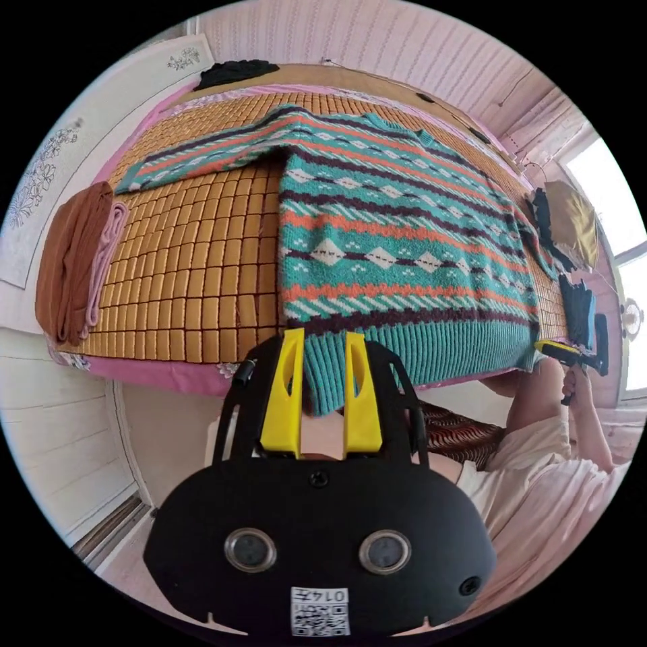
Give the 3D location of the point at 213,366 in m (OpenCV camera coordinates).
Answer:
(-0.153, 0.050, 0.231)

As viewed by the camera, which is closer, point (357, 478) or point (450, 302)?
point (357, 478)

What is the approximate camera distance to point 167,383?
22.9 cm

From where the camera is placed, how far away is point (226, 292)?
236mm

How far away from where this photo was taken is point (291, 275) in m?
0.215

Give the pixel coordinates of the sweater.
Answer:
(404,249)

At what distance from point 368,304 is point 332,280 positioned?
0.172 ft

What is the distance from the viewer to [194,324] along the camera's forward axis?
0.226m

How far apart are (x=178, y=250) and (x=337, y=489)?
348 millimetres

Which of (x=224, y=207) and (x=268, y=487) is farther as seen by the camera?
(x=224, y=207)

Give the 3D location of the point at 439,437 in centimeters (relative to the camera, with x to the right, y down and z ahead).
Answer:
(27.3, 25.8, 37.3)

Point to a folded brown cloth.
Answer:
[74,259]

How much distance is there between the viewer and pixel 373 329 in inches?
8.73

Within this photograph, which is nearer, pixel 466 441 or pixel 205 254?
pixel 205 254

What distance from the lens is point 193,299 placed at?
22.8cm

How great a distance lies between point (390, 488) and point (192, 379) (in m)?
0.290

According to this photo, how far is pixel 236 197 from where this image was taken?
0.824 ft

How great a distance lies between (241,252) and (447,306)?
0.306 m

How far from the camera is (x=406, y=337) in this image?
0.228 meters
